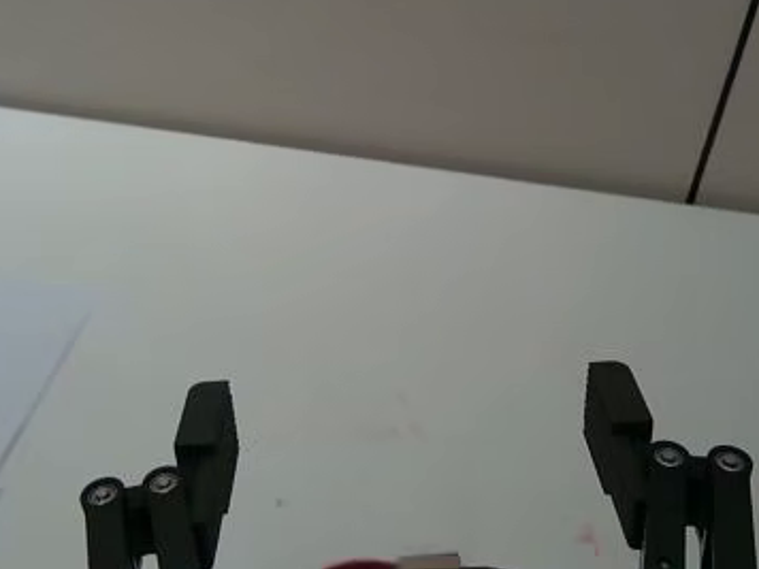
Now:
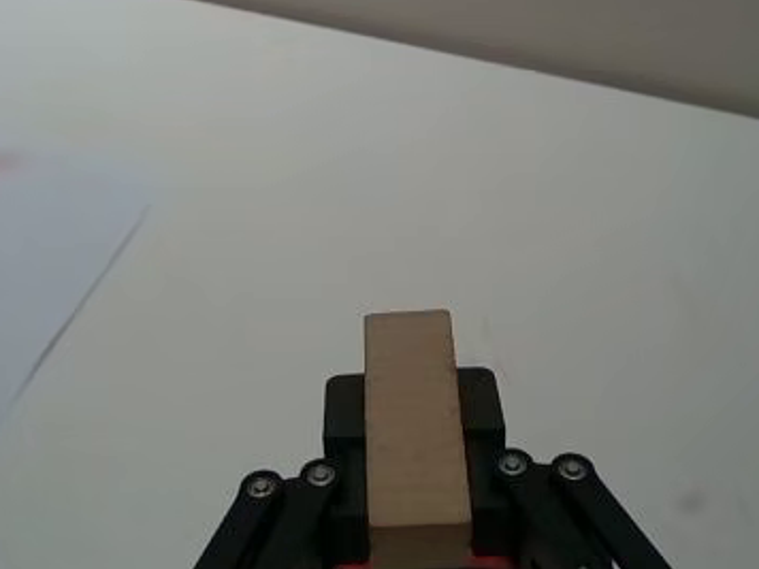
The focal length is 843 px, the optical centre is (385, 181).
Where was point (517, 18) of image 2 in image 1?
[407, 122]
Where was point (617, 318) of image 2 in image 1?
[515, 382]
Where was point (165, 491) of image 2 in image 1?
out of view
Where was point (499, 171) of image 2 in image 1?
[403, 261]
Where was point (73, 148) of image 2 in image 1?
[6, 272]
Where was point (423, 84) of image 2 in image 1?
[328, 187]
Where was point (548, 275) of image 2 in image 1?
[453, 350]
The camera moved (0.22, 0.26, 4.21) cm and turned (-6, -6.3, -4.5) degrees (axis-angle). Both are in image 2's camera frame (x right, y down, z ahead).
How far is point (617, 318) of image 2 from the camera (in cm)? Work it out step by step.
Match in image 1: (515, 382)
Lens distortion: small
Corrected for the turn = (515, 382) rotated by (6, 6.3, 4.5) degrees = (595, 307)
Shift in x = 595 - 617 = -22 px
Pixels from centre = 595 - 385 = 210 px
Depth = (focal length * move right - pixels from centre * move ahead) / shift = (843 * 0.22 - 210 * 4.21) / (-22) = (185.46 - 884.1) / (-22) = -698.64 / (-22) = 31.8 cm
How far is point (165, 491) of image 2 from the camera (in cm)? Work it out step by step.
Match in image 1: out of view, so can't triangulate
Depth: about 24.8 cm
